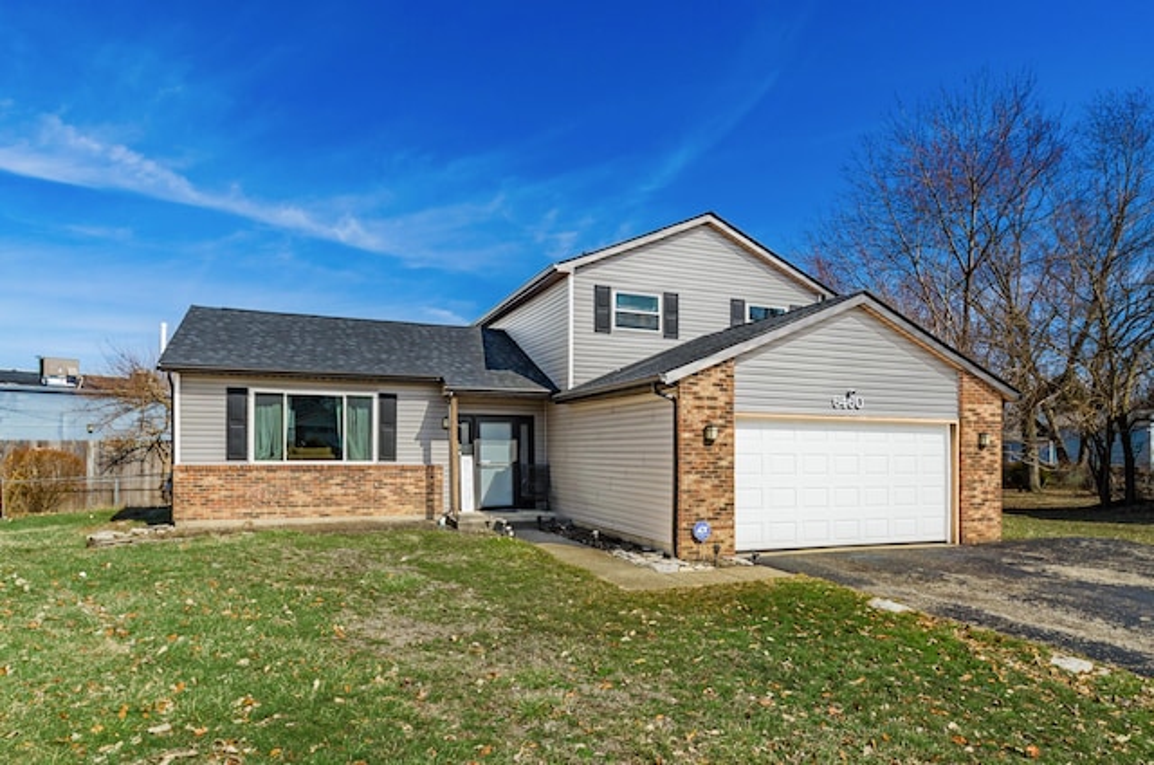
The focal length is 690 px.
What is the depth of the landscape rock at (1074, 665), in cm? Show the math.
Edge pixels: (1050, 659), (1093, 670)
True size ≈ 37.8 cm
Apparent size = √((1093 − 1050)² + (670 − 659)²) = 44 px
Depth = focal length × true size / apparent size = 690 × 37.8 / 44 = 592.8 cm
